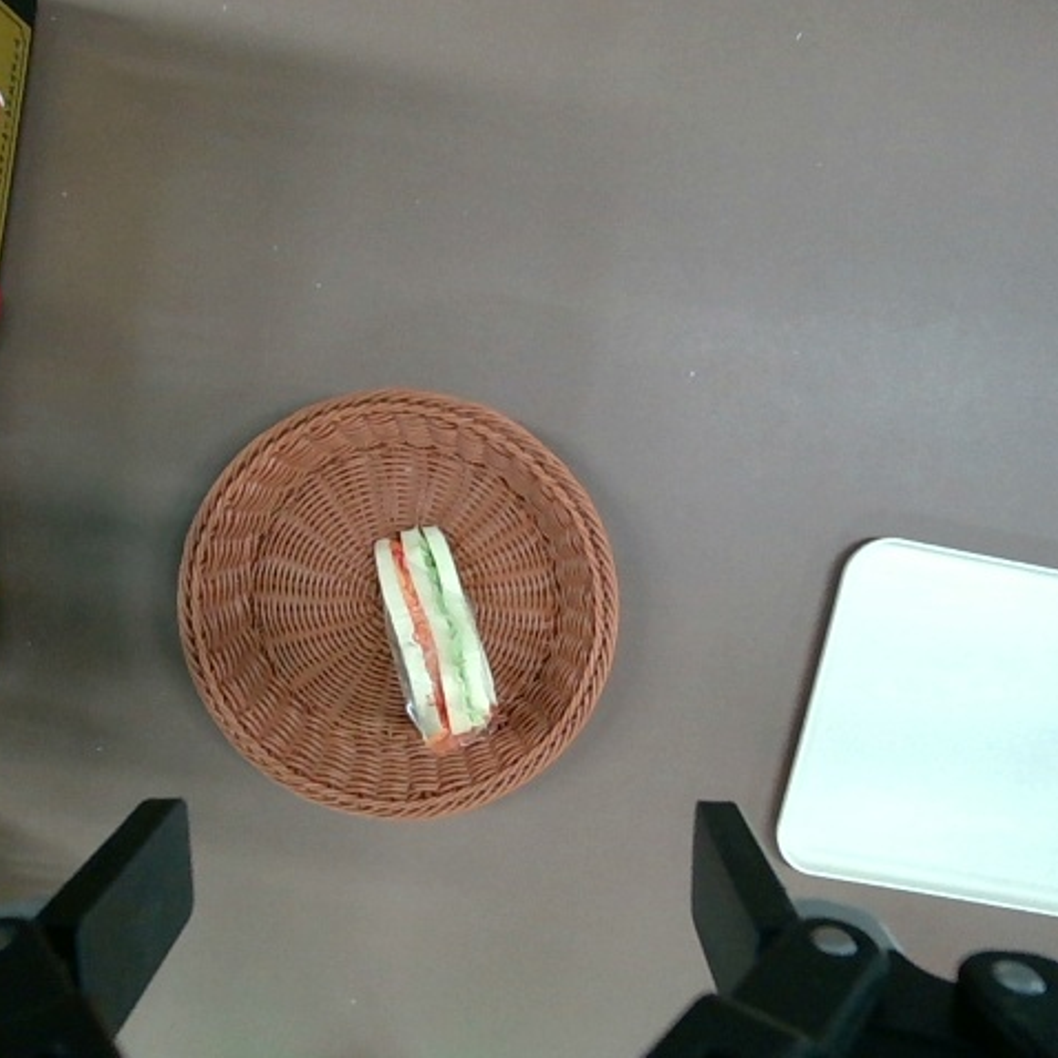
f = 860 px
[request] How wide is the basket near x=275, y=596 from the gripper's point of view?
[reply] around 29.1 centimeters
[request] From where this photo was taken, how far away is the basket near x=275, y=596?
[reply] around 61.0 centimeters
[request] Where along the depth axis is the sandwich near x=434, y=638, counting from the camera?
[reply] around 53.5 centimeters
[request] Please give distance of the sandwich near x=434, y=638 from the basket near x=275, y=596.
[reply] around 14.4 centimeters
